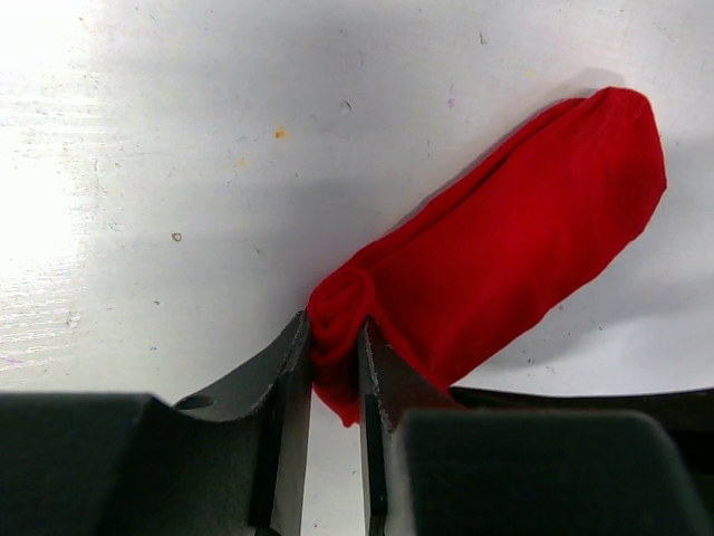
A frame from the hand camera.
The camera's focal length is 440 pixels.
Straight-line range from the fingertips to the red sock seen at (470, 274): 5.7 centimetres.
